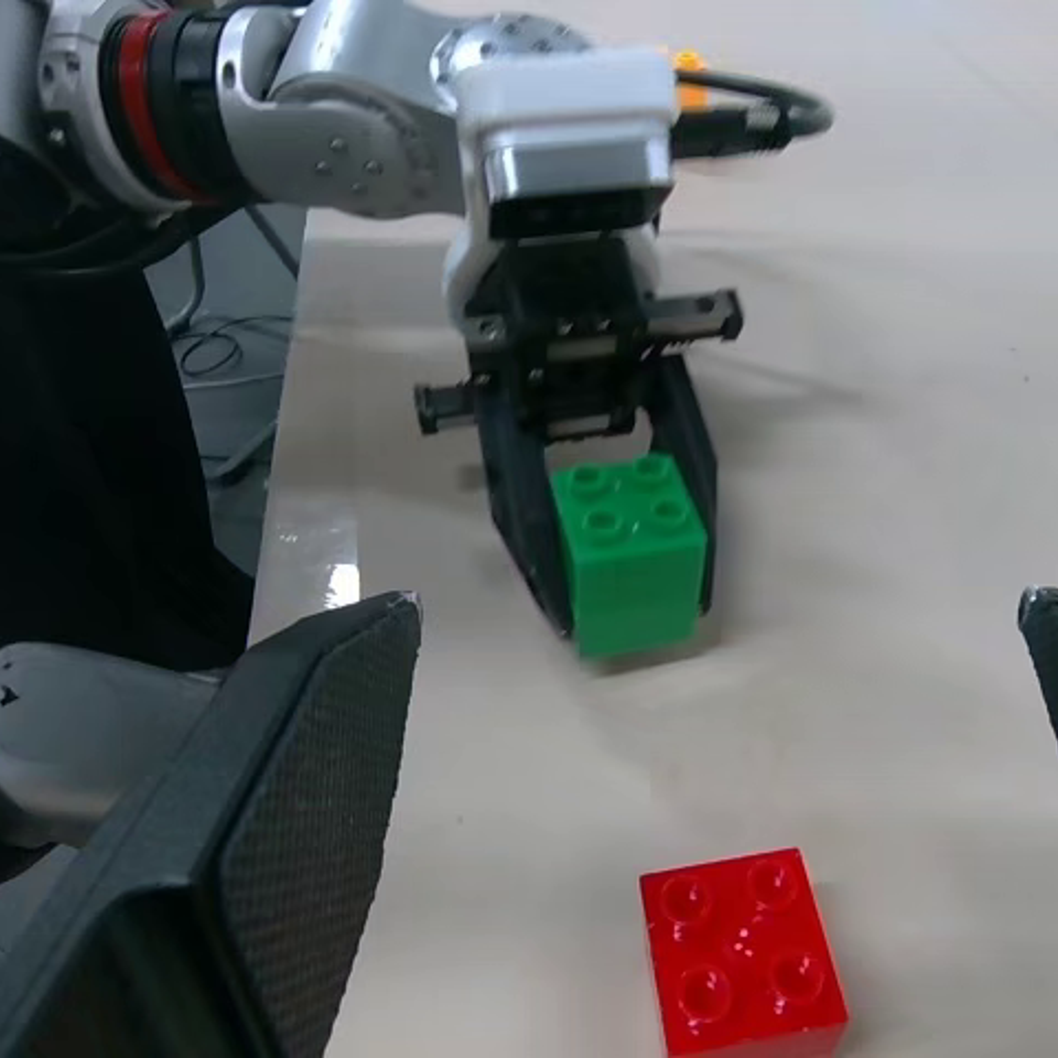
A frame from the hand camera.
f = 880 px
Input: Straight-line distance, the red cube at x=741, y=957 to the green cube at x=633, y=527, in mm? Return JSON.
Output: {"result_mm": 91}
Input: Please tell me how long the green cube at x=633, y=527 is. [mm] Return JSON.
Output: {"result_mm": 46}
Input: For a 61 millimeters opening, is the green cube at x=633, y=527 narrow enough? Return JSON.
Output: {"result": true}
